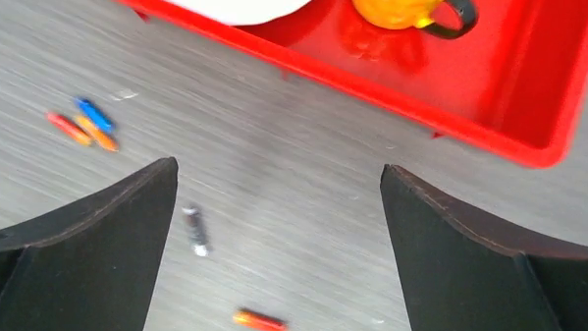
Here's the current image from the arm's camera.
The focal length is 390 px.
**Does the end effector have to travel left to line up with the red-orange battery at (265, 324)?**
Yes

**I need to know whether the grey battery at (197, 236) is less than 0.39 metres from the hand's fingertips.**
Yes

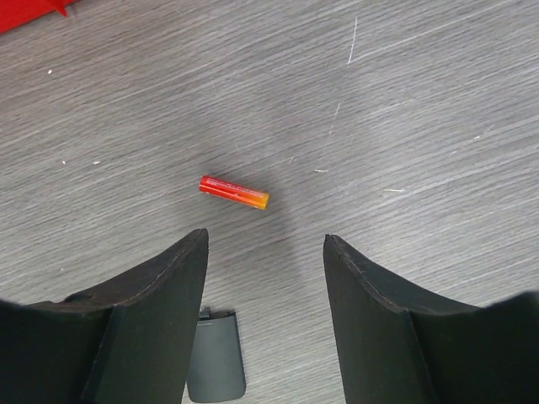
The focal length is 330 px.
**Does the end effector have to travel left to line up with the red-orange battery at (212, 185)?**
Yes

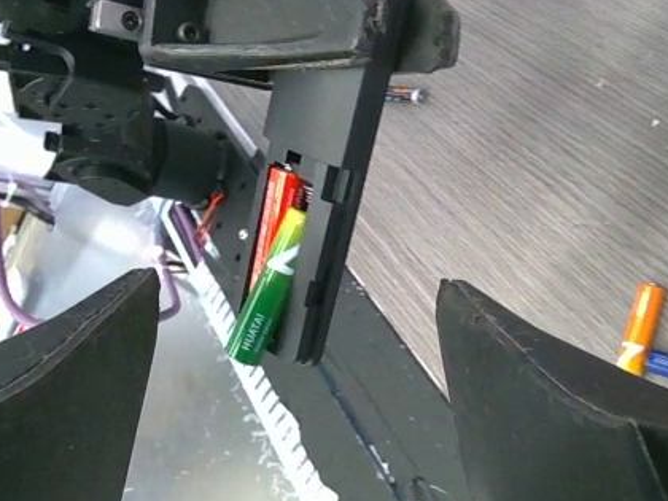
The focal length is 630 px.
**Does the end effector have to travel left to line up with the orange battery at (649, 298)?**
No

